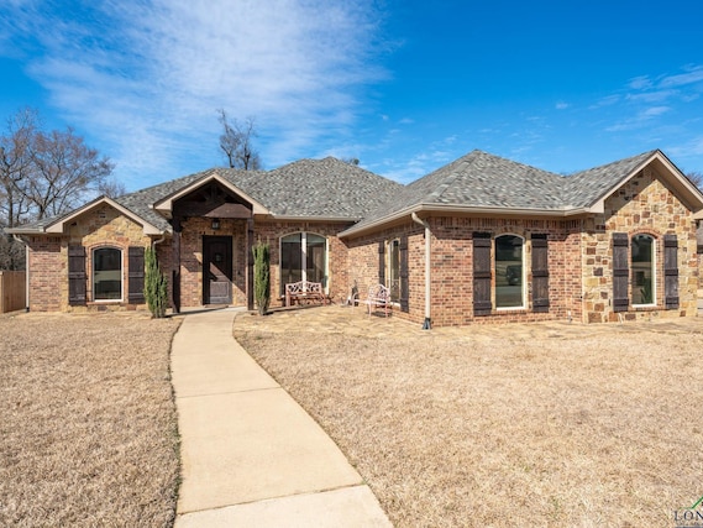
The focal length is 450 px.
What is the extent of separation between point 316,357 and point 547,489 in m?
4.67

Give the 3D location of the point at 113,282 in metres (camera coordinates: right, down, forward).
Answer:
(-8.10, 0.63, 15.51)

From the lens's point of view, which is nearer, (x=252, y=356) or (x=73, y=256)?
(x=252, y=356)

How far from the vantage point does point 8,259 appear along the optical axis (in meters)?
29.9

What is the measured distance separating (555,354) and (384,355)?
289 cm

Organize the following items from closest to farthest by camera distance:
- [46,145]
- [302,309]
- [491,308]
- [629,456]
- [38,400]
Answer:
1. [629,456]
2. [38,400]
3. [491,308]
4. [302,309]
5. [46,145]

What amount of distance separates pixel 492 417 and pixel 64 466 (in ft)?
12.3

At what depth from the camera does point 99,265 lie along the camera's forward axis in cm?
1536

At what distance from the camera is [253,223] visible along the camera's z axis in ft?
50.0

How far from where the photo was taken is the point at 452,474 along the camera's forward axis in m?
3.32

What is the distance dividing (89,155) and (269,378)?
34.8m

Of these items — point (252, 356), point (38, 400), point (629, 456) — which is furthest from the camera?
point (252, 356)

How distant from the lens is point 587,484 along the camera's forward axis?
10.4ft

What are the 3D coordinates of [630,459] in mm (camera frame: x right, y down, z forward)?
(2242, 1567, 3551)

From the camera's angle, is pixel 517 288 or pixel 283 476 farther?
pixel 517 288

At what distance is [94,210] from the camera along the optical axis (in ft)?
49.8

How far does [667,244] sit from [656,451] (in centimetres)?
1019

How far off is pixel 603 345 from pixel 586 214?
3964 mm

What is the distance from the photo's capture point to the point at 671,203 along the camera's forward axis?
1187 centimetres

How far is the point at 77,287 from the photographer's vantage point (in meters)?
15.1

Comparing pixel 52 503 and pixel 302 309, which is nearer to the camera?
pixel 52 503

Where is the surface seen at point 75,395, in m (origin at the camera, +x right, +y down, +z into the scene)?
(-3.29, 1.57, 5.46)

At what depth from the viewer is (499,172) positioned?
1347 cm
